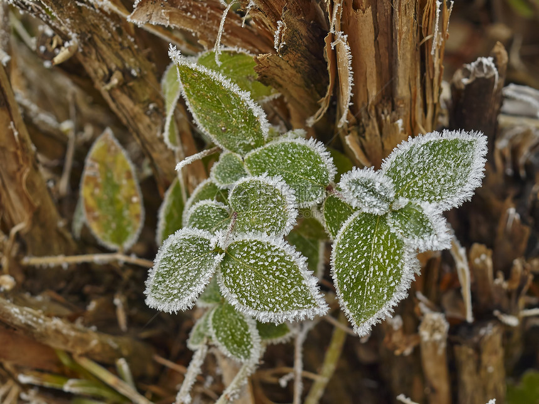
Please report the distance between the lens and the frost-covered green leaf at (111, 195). 10.0 inches
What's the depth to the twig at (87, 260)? 9.8 inches
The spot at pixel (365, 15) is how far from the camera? 7.4 inches
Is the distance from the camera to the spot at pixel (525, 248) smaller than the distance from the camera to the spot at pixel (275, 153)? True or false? false
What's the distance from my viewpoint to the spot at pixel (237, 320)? 7.9 inches
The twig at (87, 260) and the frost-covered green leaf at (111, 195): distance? 1.0 inches
